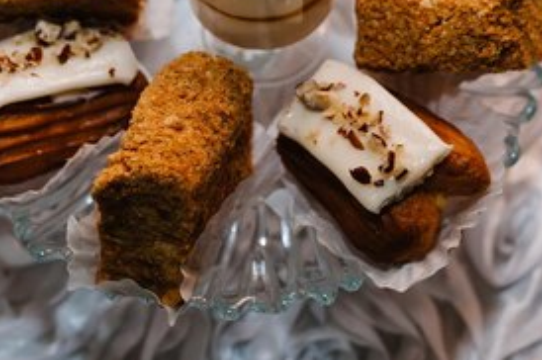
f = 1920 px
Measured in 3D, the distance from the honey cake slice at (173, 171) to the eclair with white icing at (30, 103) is 2 inches.
